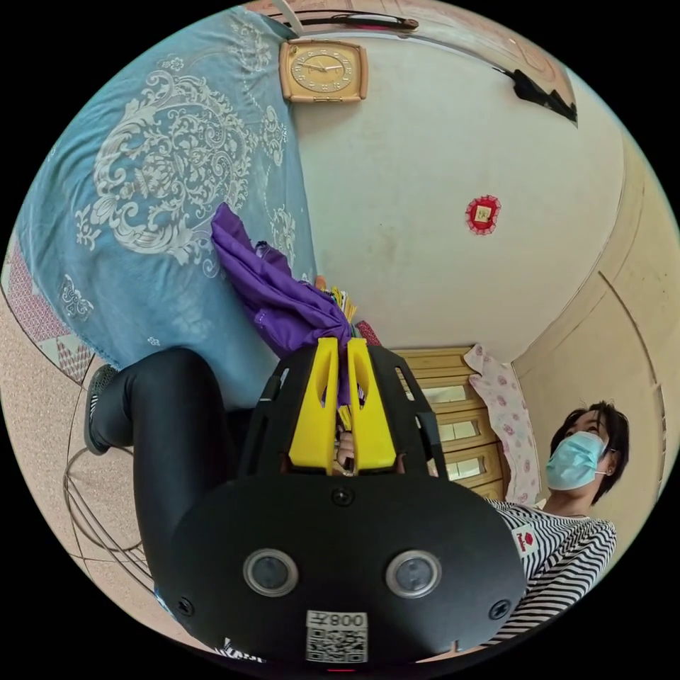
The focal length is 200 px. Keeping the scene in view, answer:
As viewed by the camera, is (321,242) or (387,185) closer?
(387,185)

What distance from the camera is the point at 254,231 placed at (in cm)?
38.4

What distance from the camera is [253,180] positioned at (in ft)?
1.106

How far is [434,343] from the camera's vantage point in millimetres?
1812

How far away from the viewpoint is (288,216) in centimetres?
59.2

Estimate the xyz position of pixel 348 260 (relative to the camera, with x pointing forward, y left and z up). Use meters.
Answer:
(1.106, -0.024, 0.505)

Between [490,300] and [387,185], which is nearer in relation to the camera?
[387,185]

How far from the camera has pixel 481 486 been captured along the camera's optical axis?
1.114 metres

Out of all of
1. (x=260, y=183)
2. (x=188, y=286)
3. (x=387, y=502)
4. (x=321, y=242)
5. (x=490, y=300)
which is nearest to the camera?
(x=387, y=502)

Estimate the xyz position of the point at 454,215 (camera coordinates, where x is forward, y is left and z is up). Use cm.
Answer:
(82.3, -58.4, 69.2)

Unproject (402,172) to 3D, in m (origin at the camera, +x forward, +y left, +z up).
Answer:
(0.672, -0.266, 0.787)

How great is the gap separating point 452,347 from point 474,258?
104.3 centimetres

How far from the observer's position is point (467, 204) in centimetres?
75.6

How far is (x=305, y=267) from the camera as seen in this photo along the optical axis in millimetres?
889

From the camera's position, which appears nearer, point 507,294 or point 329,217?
point 329,217

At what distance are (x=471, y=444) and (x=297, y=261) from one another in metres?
1.799

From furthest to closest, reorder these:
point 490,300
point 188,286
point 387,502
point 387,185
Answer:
point 490,300, point 387,185, point 188,286, point 387,502

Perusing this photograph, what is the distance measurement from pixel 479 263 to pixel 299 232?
3.651 feet

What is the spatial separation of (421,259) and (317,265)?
0.625 metres

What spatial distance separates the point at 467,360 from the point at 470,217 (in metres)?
1.276

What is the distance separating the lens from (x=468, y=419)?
1.455 m

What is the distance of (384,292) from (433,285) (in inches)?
13.70

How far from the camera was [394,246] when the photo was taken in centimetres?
101.7
